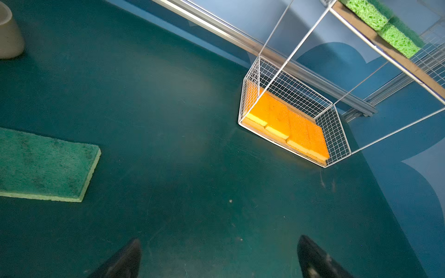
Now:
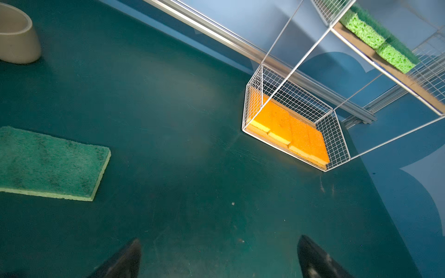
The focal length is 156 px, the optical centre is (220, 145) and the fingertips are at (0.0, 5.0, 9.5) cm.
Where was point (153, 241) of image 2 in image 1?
[147, 241]
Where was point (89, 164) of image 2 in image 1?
[76, 163]
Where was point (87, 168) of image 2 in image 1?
[75, 167]
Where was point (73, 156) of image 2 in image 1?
[59, 155]
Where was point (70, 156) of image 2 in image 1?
[56, 155]
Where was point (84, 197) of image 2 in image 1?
[72, 198]
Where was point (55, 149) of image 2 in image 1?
[39, 148]
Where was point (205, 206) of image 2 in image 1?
[202, 204]
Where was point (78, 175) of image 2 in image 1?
[65, 175]
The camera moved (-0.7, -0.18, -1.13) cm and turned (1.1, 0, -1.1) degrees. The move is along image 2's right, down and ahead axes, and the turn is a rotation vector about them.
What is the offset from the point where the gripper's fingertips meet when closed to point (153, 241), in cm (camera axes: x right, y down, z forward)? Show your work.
In image 1: (147, 241)
Lens distortion: small
Without the rotation = (147, 241) rotated by (-1.1, 0, 1.1) degrees = (144, 244)
Disparity in x = 144 - 153 = -9 px, too small to triangulate
Depth by eye ≈ 21.3 cm
Right of the camera ≈ -9.1 cm
Down from the camera ≈ 12.2 cm
Offset = (right, down, depth) - fingertips = (-9.1, 12.2, 21.3) - (0.0, 5.0, 9.5) = (-9.1, 7.2, 11.8) cm
Would the fingertips close on that exact spot? no
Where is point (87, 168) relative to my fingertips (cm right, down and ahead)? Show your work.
In image 1: (75, 167)
Lens distortion: small
Without the rotation = (75, 167) rotated by (-1.1, 0, 1.1) degrees = (74, 167)
Disparity in x = 74 - 87 = -13 px
Pixels from centre = 74 - 220 = -146 px
Depth = (focal length * move right - pixels from centre * move ahead) / disparity = (156 * (-0.7) - (-146) * (-1.13)) / (-13) = (-109.2 - 164.98) / (-13) = -274.18 / (-13) = 21.1 cm
Right of the camera ≈ -18.0 cm
Down from the camera ≈ 2.8 cm
Offset = (right, down, depth) - fingertips = (-18.0, 2.8, 21.1) - (0.0, 5.0, 9.5) = (-18.0, -2.2, 11.6) cm
Would the fingertips close on that exact spot? no
